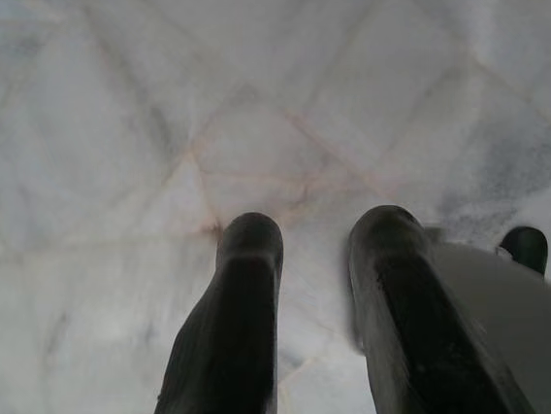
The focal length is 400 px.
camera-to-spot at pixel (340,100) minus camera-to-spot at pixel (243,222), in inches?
The distance from the camera to the spot at pixel (340,100) minus the distance to the spot at pixel (243,222) comes out to 20.4 inches.
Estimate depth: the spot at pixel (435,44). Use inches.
The z-distance from the camera to the spot at pixel (435,44) is 23.2 inches.
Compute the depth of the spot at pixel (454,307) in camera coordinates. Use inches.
In this image, the depth of the spot at pixel (454,307) is roughly 2.6 inches.
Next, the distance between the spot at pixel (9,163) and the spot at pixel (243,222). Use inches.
As the crow flies, the spot at pixel (9,163) to the spot at pixel (243,222) is 29.2 inches.
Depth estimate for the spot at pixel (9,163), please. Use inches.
The z-distance from the camera to the spot at pixel (9,163) is 26.7 inches.
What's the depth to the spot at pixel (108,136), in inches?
Measured from the camera, the spot at pixel (108,136) is 25.7 inches away.
